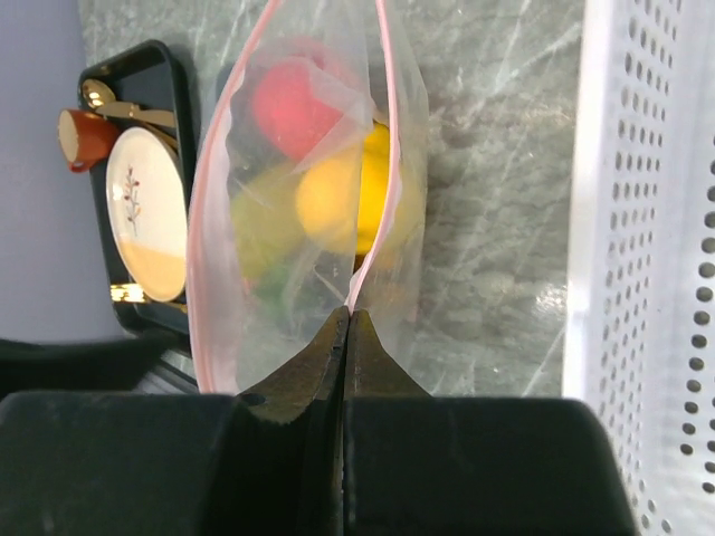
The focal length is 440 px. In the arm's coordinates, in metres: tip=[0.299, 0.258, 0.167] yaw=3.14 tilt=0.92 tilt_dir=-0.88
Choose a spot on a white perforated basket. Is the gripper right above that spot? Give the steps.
White perforated basket: pixel (639, 362)
Spot straight below the gripper: (525, 254)
Offset right in the image ≈ 0.068 m
Offset up in the image ≈ -0.044 m
Image right, in the arm's axes = (cos(yaw), sin(yaw)) = (cos(3.14), sin(3.14)) = (-1.000, 0.002)
Image up, in the arm's axes = (-sin(yaw), cos(yaw)) = (-0.002, -1.000)
Move = offset right * image right + offset up * image up = 0.068 * (-1.000, 0.002) + (-0.044) * (-0.002, -1.000) = (-0.068, 0.044) m
Goal = tip + move = (0.299, 0.258) + (-0.068, 0.044) = (0.231, 0.302) m
Distance to move = sqrt((-0.068)^2 + 0.044^2) = 0.081 m
Lined up (within 0.02 m)? 0.081 >= 0.02, so no
